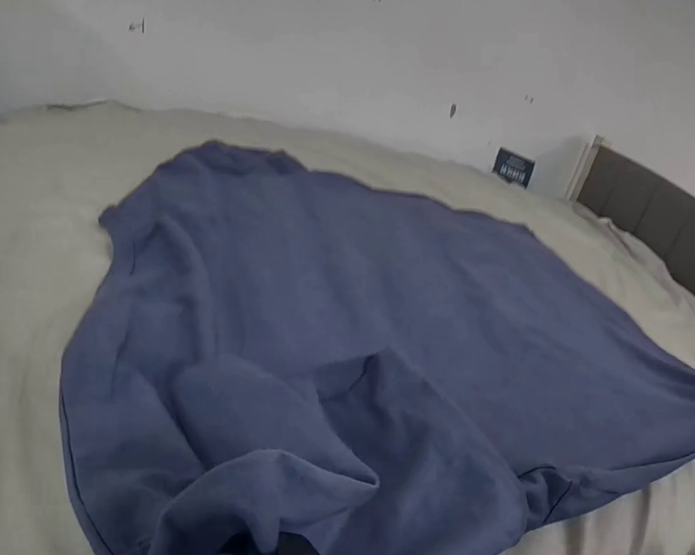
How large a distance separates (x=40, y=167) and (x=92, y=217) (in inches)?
8.22

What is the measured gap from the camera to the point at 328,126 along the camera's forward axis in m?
1.162

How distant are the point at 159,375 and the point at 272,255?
0.157m

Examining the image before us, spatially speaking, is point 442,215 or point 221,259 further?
point 442,215

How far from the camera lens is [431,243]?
0.430 metres

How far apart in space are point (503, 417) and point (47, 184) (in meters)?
0.500

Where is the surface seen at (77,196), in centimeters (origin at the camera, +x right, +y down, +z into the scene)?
(-27.3, -10.2, 34.2)

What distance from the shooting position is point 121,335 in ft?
0.602

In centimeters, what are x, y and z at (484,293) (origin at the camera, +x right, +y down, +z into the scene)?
(13.4, 1.1, 37.2)

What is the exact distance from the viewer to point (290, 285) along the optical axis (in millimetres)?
283

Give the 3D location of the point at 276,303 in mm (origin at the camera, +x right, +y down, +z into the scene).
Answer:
(-47, 17, 259)

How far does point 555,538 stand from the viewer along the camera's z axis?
0.172 m

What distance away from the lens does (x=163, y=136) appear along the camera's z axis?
0.614 meters

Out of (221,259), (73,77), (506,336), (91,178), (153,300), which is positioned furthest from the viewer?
(73,77)

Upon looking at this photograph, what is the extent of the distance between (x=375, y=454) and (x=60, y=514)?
146 millimetres

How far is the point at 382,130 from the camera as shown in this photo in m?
1.206

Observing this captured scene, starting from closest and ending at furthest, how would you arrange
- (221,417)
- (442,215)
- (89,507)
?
(89,507) → (221,417) → (442,215)

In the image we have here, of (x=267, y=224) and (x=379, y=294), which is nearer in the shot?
(x=379, y=294)

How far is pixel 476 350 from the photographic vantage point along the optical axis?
294mm

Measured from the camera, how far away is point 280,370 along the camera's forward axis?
0.670 feet

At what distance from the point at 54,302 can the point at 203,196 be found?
0.192 metres

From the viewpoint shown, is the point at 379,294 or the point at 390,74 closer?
the point at 379,294

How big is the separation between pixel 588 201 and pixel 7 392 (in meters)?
1.626
